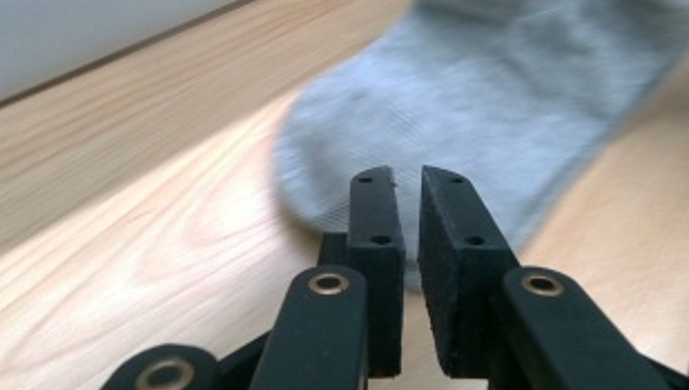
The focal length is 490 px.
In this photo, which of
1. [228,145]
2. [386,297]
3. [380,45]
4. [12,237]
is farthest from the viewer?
[380,45]

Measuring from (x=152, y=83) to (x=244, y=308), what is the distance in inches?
3.14

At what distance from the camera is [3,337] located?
0.108 metres

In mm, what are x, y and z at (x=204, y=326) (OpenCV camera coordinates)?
(-33, 31, 114)

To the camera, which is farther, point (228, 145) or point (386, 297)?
point (228, 145)

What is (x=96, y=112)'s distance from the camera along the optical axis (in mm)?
143

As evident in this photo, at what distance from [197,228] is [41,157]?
0.049 meters

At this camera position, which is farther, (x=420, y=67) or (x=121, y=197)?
(x=420, y=67)

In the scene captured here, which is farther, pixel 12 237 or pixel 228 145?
pixel 228 145

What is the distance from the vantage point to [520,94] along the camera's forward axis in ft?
0.513

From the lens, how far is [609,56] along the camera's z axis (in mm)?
156

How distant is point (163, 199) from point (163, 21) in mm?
64

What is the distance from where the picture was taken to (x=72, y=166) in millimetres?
133

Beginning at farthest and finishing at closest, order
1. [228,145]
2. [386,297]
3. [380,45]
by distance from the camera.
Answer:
[380,45] > [228,145] > [386,297]

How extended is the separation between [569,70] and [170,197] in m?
0.131

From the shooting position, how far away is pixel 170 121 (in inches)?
5.72

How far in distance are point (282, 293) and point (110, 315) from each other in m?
0.039

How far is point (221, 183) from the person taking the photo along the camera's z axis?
13.6 centimetres

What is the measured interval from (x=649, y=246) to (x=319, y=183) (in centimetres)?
10.1

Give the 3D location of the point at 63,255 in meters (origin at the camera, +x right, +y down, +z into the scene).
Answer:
(-0.068, 0.015, 0.120)

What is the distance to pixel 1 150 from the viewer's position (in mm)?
133

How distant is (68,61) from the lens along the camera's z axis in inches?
5.63

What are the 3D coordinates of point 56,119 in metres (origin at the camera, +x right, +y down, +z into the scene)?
(-0.083, -0.022, 0.140)
